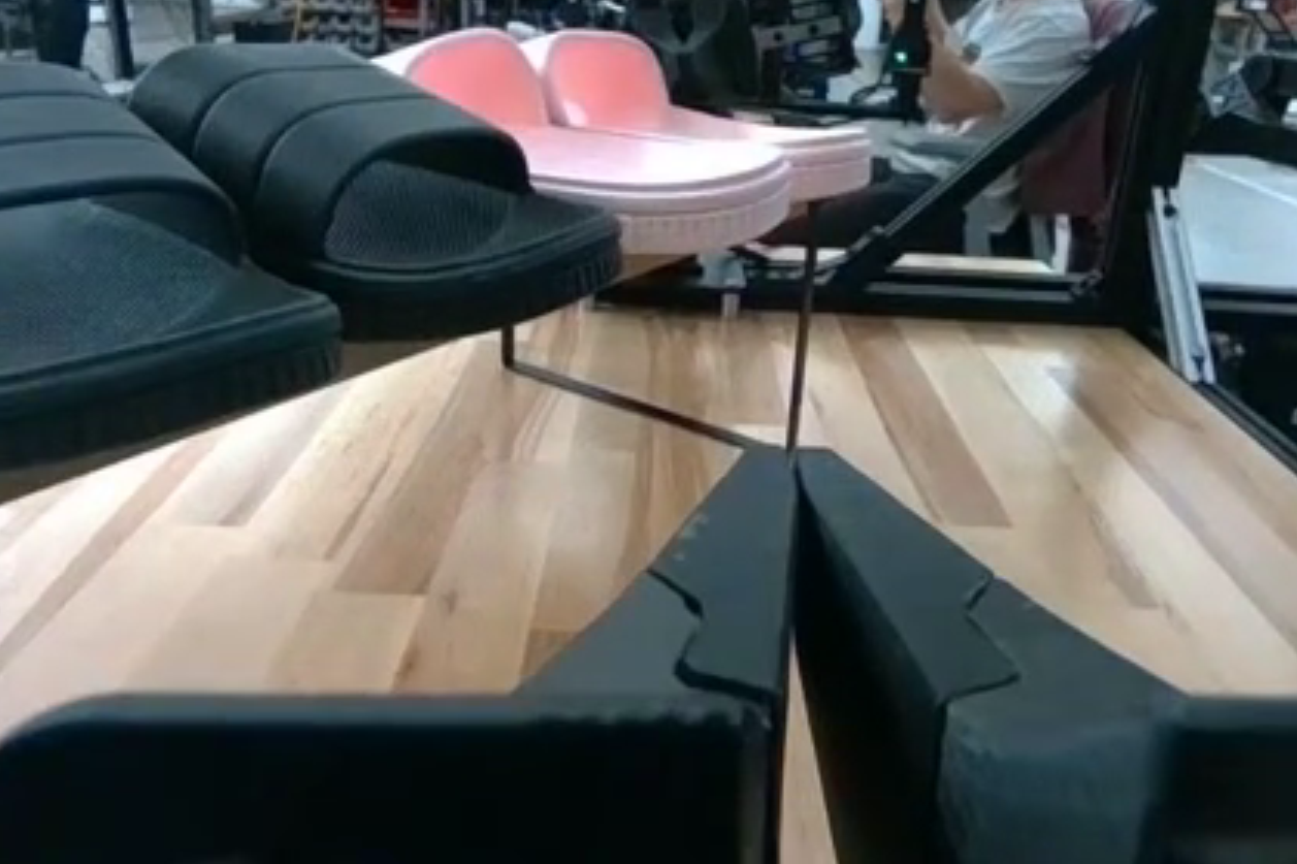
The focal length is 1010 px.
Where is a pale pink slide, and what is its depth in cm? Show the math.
Location: (595, 66)
Edge pixels: (530, 58), (867, 170)
Span in pixels = √((867 − 530)² + (170 − 58)²) = 355 px
Actual span ≈ 15.8 cm
Depth = focal length × actual span / span in pixels = 1010 × 15.8 / 355 = 45.0 cm
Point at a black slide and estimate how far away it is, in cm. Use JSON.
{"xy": [403, 221], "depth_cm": 26.7}
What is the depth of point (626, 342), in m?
0.706
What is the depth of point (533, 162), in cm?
37.3
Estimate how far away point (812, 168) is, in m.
0.422
